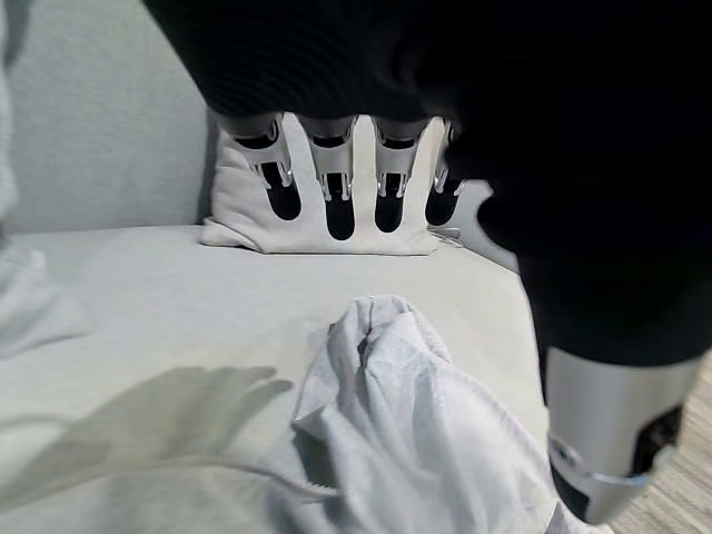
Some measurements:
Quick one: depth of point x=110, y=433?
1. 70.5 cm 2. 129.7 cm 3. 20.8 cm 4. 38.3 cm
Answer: 3.
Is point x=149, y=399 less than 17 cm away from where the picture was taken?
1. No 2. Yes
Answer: 1.
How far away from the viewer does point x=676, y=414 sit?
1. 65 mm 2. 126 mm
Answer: 1.
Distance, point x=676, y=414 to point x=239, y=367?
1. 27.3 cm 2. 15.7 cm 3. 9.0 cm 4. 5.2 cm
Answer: 1.
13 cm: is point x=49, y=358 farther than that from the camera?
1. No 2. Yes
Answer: 2.
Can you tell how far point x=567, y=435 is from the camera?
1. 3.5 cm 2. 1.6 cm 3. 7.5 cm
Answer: 3.
